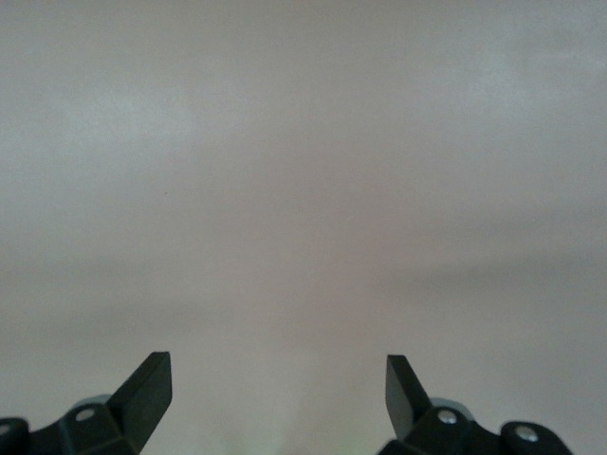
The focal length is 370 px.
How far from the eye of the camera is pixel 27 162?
0.54 metres

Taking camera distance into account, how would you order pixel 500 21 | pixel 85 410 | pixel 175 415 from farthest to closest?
pixel 175 415 > pixel 500 21 > pixel 85 410

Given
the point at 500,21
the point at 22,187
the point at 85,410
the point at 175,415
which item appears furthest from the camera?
the point at 175,415

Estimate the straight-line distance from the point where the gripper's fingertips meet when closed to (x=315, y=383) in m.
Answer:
0.48

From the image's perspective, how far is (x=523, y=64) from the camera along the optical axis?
48.4cm

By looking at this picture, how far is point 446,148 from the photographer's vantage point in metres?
0.51

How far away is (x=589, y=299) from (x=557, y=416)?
8.04 inches

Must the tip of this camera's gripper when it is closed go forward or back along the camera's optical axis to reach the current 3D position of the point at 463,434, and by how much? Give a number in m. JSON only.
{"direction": "back", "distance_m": 0.066}

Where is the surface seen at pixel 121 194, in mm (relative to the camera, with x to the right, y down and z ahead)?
(-276, -51, 547)

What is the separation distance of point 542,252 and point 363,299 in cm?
27.2

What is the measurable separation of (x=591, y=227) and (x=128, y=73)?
0.70 metres

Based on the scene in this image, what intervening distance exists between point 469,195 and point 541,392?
1.138 ft

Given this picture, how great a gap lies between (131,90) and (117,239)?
0.727 ft

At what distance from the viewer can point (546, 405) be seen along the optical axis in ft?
1.92

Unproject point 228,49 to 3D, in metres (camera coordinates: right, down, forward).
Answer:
(-0.106, -0.244, 0.496)

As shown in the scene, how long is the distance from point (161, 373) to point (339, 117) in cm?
43.6

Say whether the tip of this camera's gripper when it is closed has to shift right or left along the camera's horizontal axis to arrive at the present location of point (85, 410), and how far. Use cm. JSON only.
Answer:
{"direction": "left", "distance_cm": 5.4}

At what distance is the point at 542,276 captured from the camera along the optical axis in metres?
0.54

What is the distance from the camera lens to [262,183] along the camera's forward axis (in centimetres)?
53.4

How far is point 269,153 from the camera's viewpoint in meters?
0.52

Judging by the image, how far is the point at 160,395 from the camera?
14.1 cm

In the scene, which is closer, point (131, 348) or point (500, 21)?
point (500, 21)

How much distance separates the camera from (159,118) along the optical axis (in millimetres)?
520

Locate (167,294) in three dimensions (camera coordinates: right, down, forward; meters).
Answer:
(-0.219, 0.103, 0.579)

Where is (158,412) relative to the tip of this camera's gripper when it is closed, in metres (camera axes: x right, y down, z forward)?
(-0.044, 0.009, -0.027)

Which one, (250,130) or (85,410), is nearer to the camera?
(85,410)

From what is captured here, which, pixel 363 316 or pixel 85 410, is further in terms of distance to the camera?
pixel 363 316
